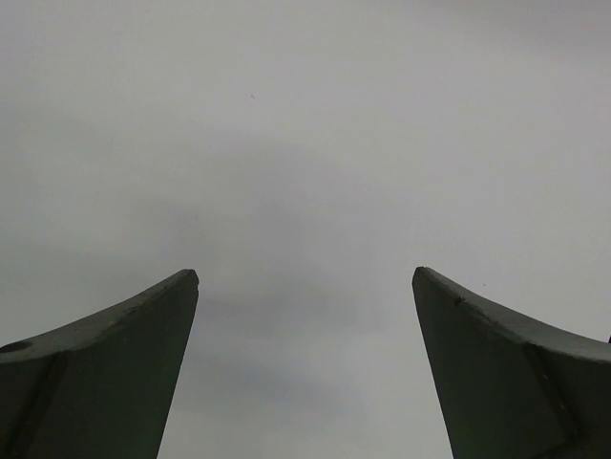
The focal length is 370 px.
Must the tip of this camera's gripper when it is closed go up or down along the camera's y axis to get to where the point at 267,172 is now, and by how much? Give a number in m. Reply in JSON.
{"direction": "up", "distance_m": 0.058}

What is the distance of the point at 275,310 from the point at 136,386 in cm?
16.1

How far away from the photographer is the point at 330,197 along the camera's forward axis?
0.25 metres

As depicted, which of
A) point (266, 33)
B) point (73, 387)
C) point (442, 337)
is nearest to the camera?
point (73, 387)

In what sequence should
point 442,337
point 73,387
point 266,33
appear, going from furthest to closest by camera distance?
point 266,33 > point 442,337 > point 73,387

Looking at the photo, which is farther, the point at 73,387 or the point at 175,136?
the point at 175,136

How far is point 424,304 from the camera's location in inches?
5.35

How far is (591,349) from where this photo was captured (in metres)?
0.07

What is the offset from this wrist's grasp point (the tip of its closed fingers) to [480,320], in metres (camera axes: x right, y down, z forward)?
(0.044, 0.004, -0.058)

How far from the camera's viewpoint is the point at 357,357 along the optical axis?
25.9 centimetres

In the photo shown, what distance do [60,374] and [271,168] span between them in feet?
0.65

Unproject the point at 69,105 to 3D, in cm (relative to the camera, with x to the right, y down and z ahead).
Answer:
(-16.2, -8.5, 24.9)

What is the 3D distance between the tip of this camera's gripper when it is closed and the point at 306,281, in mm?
108

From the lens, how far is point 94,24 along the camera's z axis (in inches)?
9.71

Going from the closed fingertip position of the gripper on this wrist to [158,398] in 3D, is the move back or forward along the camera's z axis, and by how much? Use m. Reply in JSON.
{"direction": "back", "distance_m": 0.038}

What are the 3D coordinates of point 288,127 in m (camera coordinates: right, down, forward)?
(-0.013, -0.070, 0.251)

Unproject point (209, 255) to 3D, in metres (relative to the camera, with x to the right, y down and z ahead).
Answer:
(-0.068, 0.016, 0.255)

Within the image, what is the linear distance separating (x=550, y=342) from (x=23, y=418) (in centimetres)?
9.7

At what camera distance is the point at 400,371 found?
0.852ft

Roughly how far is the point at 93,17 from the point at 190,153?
0.11m

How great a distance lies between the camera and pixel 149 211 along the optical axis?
25.3 centimetres

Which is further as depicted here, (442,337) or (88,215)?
(88,215)

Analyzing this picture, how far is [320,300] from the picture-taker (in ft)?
0.84

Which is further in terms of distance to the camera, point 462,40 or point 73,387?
point 462,40

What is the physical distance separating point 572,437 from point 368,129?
0.705ft

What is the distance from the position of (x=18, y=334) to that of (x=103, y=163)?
133 mm

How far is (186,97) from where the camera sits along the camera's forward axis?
250 millimetres
